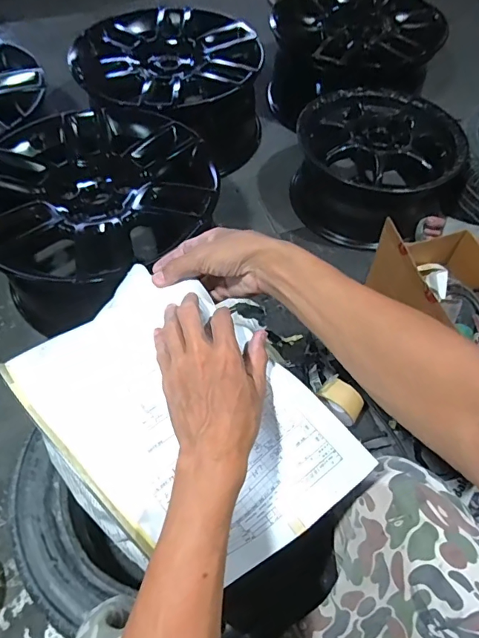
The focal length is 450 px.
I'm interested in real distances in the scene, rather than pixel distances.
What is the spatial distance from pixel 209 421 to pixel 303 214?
95.1cm

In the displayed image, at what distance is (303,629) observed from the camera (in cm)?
48.6

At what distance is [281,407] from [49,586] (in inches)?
17.31

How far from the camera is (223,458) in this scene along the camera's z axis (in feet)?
1.12

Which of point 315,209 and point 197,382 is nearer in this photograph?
point 197,382

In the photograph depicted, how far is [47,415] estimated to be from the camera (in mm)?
398

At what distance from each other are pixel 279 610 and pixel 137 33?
145.5 centimetres

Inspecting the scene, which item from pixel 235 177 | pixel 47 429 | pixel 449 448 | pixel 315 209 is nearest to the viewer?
pixel 449 448

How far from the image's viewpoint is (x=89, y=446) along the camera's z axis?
385 millimetres

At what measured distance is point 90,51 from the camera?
132.0 centimetres

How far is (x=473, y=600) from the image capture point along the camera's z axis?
37.6 centimetres

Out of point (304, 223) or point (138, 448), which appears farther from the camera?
point (304, 223)

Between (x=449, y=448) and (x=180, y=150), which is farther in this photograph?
(x=180, y=150)

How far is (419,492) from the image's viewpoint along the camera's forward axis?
428mm

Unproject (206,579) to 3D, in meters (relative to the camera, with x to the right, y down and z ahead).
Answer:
(-0.023, 0.179, 0.295)

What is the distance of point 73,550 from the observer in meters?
0.63

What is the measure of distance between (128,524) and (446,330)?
0.30 m

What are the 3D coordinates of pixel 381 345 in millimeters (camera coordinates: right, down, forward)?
(116, 22, 362)

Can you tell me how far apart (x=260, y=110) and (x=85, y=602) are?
1.47m

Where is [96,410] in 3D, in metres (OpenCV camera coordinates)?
(-0.132, 0.085, 0.410)

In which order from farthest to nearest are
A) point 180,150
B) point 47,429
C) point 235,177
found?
point 235,177 → point 180,150 → point 47,429

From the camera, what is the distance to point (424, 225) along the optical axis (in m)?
1.11

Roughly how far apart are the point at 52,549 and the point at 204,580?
42.4cm
